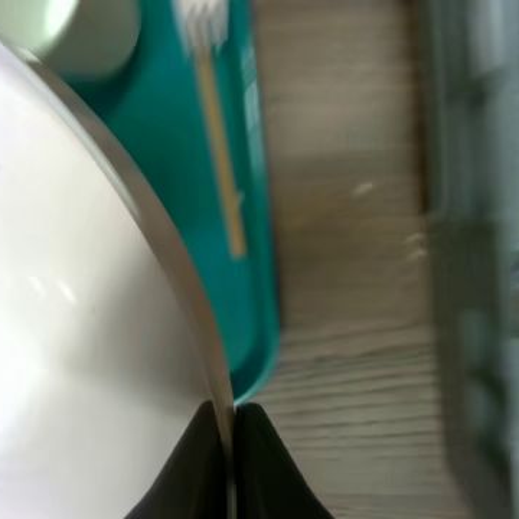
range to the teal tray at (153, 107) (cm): 25.7
